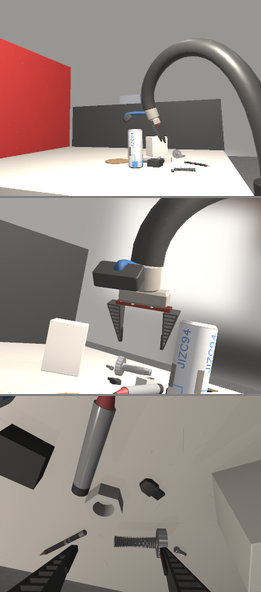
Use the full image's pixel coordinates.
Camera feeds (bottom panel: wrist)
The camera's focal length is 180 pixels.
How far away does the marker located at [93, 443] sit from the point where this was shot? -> Approximately 158 millimeters
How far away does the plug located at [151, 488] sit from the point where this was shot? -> Approximately 200 millimeters
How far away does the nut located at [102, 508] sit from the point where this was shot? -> Approximately 223 millimeters
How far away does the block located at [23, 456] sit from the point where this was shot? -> Approximately 164 millimeters
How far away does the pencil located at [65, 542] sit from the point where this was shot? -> Approximately 271 millimeters
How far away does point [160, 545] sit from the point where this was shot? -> Approximately 226 millimeters
